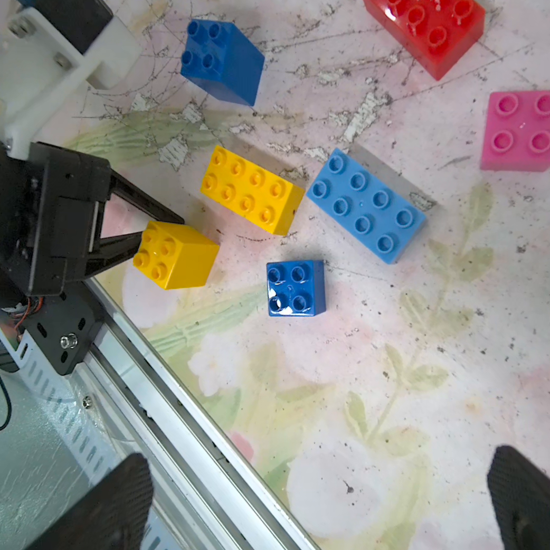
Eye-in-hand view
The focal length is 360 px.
**Operator here: in the gripper camera, should I jog up or down to aim at the pink square brick located at 523,118?**
Up.

**Is the dark blue square brick located at 297,276 still farther away than 6 cm along the line the tool tip is pointing? Write 1 for yes and 0 for no.**
1

**How far is the yellow oblong brick located at 242,186 in front of your fingers, counting only the gripper's forward direction in cm?**
16.1 cm.

**Could you estimate how far the pink square brick located at 523,118 is from the camera in cm?**
16.9 cm.

**What lateral offset do the fingertips have to make up to be aligned with the pink square brick located at 523,118 in cm?**
Right by 9.7 cm.

**Sideways move to line up with the dark blue square brick located at 297,276, please. Give it in cm.**
Left by 1.3 cm.

**For alignment with the yellow oblong brick located at 242,186, is a left correction of the hand required? Write 1 for yes and 0 for no.**
1

